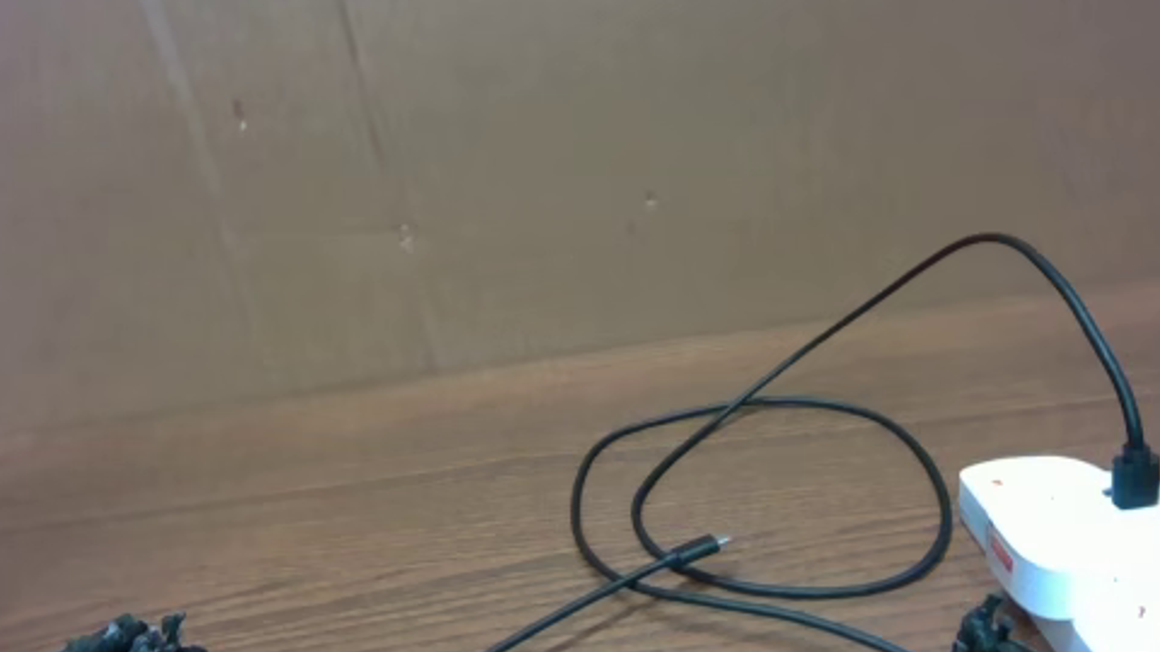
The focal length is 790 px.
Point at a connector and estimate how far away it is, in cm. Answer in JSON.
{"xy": [1134, 474], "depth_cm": 27.1}
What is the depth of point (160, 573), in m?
0.46
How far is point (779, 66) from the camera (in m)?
0.54
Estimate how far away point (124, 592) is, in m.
0.45
